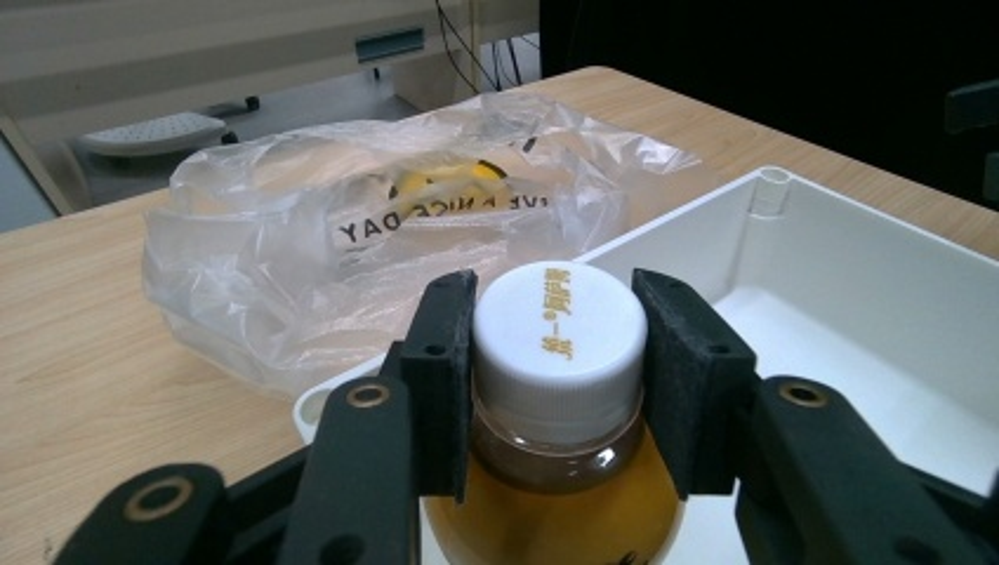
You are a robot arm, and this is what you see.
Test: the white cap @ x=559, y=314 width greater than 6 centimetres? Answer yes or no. no
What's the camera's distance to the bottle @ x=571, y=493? approx. 8.7 centimetres
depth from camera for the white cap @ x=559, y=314 approx. 9.1 centimetres
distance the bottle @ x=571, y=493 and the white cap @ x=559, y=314 approx. 3.1 centimetres
